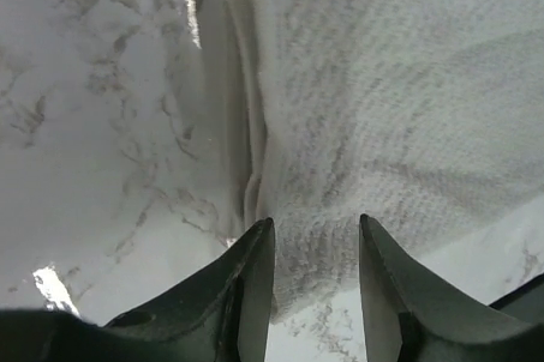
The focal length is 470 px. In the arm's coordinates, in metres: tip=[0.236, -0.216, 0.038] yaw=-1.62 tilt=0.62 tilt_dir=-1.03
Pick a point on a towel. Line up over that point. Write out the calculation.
Towel: pixel (436, 58)
Going straight down, the gripper lands at: (290, 204)
Error right in the picture ≈ 0.060 m
Error up in the picture ≈ 0.040 m
Picture right, in the arm's axes = (cos(yaw), sin(yaw)) = (cos(-1.62), sin(-1.62)) = (-0.049, -0.999)
Picture up, in the arm's axes = (-sin(yaw), cos(yaw)) = (0.999, -0.049)
Move = error right × picture right + error up × picture up = 0.060 × (-0.049, -0.999) + 0.040 × (0.999, -0.049) = (0.037, -0.062) m
New position = tip + move = (0.236, -0.216) + (0.037, -0.062) = (0.273, -0.278) m
Length of the move = √(0.037² + (-0.062)²) = 0.072 m
Lined up already (within 0.02 m)? 0.072 ≥ 0.02, so no
